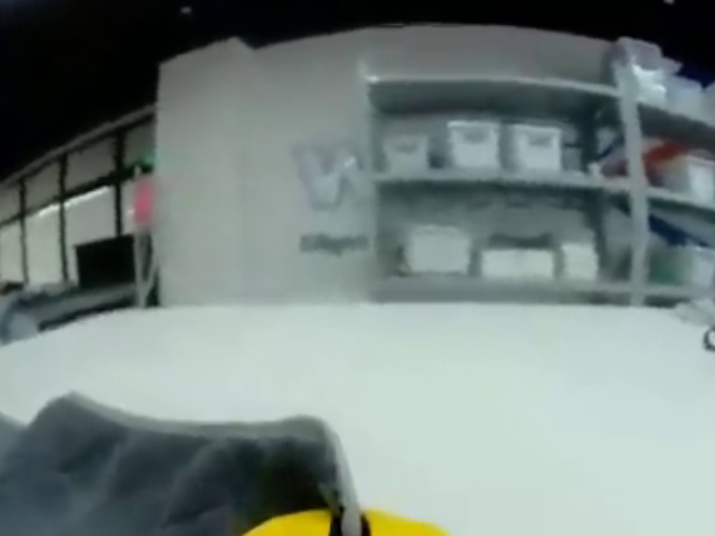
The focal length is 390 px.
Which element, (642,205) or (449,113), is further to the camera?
(449,113)

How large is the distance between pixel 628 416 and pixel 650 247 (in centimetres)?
276.7

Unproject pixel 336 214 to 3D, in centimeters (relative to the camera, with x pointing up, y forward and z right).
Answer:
(37.1, 263.8, -14.0)

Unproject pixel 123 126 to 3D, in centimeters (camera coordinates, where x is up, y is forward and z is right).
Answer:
(162.1, 338.8, -242.6)

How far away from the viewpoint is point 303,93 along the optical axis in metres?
2.62

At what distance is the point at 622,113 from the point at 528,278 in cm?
115.8

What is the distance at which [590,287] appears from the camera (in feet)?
6.18

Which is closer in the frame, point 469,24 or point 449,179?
point 449,179

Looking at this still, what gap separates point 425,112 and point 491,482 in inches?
101.40

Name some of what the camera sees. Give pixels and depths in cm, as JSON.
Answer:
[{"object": "table", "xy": [608, 427], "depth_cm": 24.2}]

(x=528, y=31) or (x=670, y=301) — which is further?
(x=528, y=31)

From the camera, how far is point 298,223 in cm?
267.6

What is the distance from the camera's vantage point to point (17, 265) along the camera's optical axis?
149.09 inches

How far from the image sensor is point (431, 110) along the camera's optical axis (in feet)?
7.90

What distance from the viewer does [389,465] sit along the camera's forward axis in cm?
22.4

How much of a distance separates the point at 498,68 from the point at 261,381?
279.9 centimetres

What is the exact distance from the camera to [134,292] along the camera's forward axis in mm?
2526

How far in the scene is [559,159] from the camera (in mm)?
1795
